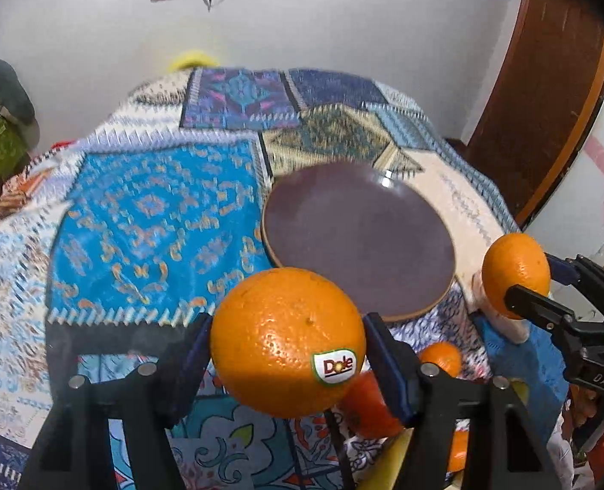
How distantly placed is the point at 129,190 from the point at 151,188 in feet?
0.081

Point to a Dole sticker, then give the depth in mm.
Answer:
[334,366], 84 mm

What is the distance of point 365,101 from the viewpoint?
0.473 m

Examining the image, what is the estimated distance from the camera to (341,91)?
18.33 inches

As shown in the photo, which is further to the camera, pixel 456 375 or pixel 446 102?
pixel 446 102

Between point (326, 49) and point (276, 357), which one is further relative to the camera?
point (326, 49)

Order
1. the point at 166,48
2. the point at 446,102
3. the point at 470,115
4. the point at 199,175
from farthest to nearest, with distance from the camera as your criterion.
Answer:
1. the point at 470,115
2. the point at 446,102
3. the point at 166,48
4. the point at 199,175

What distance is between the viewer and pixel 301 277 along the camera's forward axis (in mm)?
109

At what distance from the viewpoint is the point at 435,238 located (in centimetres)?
25.3

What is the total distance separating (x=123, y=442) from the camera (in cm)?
10.3

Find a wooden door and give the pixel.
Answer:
(545, 102)

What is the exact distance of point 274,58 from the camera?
103.1cm

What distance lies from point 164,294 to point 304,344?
0.146 meters

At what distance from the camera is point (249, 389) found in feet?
0.273

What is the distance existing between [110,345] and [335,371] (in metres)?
0.168

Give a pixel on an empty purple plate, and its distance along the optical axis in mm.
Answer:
(357, 239), 250 mm

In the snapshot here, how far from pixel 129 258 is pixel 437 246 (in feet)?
0.961

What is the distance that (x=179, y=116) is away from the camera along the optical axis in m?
0.344

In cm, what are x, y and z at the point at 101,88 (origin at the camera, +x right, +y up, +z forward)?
(-91.7, 73.9, 78.9)

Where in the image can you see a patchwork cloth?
(152, 213)

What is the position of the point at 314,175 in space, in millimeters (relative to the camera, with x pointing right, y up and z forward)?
(14, 75, 279)
